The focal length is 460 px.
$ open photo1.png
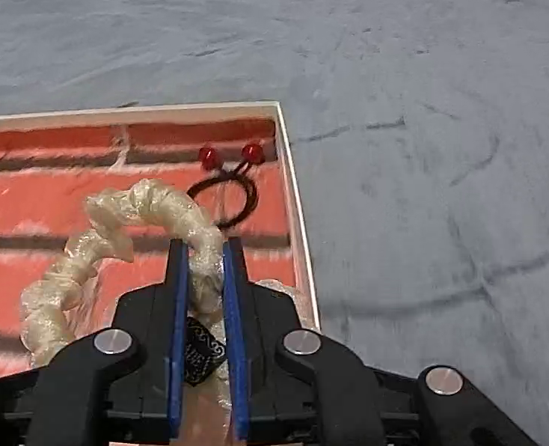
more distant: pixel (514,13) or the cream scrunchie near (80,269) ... Pixel (514,13).
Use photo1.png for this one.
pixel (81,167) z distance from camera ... 32 centimeters.
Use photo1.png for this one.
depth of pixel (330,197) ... 31 centimeters.
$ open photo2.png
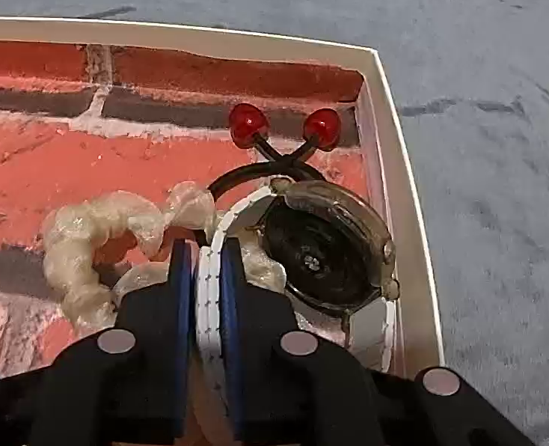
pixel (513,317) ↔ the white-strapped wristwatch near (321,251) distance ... 10 centimeters.
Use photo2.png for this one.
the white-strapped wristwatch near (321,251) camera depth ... 12 centimeters.
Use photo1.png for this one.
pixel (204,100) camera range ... 38 centimeters.
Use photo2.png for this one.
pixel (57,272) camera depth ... 12 centimeters.
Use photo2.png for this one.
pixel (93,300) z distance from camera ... 12 centimeters.
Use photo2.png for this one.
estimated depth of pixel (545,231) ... 19 centimeters.
